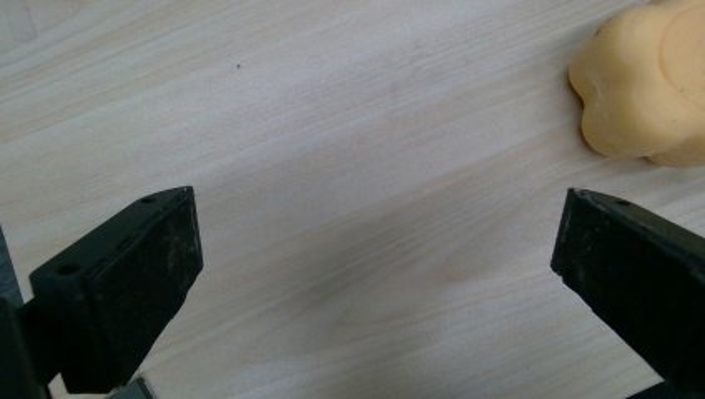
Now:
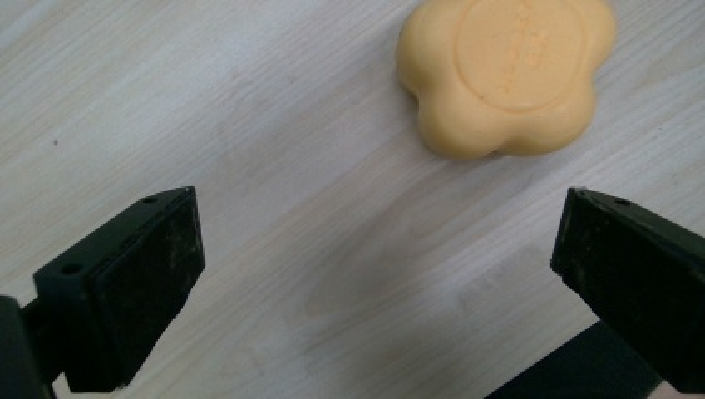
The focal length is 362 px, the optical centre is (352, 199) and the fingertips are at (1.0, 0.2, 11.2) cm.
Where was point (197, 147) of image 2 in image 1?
[368, 98]
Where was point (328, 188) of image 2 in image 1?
[483, 162]
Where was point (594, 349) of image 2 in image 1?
out of view
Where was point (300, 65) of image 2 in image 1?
[476, 51]
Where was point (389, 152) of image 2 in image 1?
[545, 142]
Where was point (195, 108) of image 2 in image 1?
[374, 65]
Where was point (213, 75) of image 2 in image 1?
[397, 42]
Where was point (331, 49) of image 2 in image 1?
[507, 44]
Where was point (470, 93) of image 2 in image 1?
[670, 85]
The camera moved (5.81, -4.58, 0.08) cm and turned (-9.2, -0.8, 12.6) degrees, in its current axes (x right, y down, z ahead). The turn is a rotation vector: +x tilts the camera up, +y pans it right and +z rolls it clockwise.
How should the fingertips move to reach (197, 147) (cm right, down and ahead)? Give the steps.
Match in image 1: (368, 98)
Lens distortion: small
Without the rotation = (368, 98) rotated by (9.2, 0.8, -12.6) degrees = (344, 31)
Parallax in x = 344 − 197 = 147 px
Pixels from centre = 344 − 352 = -8 px
Depth = (focal length × move right − pixels from centre × move ahead) / parallax = (362 × 5.81 − (-8) × 0.08) / 147 = (2103.22 − (-0.64)) / 147 = 2103.86 / 147 = 14.3 cm
Right of the camera = (x − centre x) × depth / focal length = (197 − 352) × 14.3 / 362 = -6.1 cm
Down from the camera = (y − centre y) × depth / focal length = (147 − 199) × 14.3 / 362 = -2.1 cm
From the fingertips = (right, down, depth) − fingertips = (-6.1, -2.1, 14.3) − (1.0, 0.2, 11.2) = (-7.1, -2.3, 3.1) cm
Would closing now pinch that exact spot? no
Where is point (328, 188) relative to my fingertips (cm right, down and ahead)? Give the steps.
Match in image 1: (483, 162)
Lens distortion: small
Without the rotation = (483, 162) rotated by (9.2, 0.8, -12.6) degrees = (475, 72)
Parallax in x = 475 − 328 = 147 px
Pixels from centre = 475 − 352 = 123 px
Depth = (focal length × move right − pixels from centre × move ahead) / parallax = (362 × 5.81 − 123 × 0.08) / 147 = (2103.22 − 9.84) / 147 = 2093.38 / 147 = 14.2 cm
Right of the camera = (x − centre x) × depth / focal length = (328 − 352) × 14.2 / 362 = -0.9 cm
Down from the camera = (y − centre y) × depth / focal length = (188 − 199) × 14.2 / 362 = -0.4 cm
From the fingertips = (right, down, depth) − fingertips = (-0.9, -0.4, 14.2) − (1.0, 0.2, 11.2) = (-1.9, -0.6, 3.0) cm
Would closing now pinch that exact spot? no
